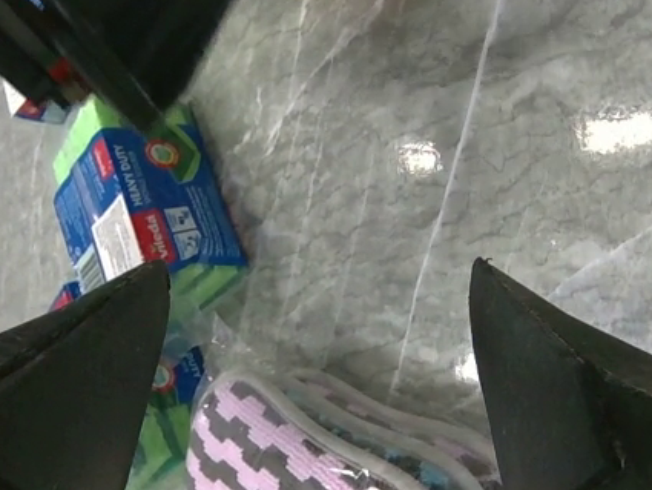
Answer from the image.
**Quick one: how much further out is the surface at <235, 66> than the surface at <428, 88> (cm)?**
8.8

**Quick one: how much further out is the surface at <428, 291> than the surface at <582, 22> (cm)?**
5.5

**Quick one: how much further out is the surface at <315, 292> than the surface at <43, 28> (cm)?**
13.6

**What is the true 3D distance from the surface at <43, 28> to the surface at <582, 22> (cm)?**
17.1

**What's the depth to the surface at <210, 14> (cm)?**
20.0

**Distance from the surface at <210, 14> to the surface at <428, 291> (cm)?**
13.8

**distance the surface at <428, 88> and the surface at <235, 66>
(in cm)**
13.3

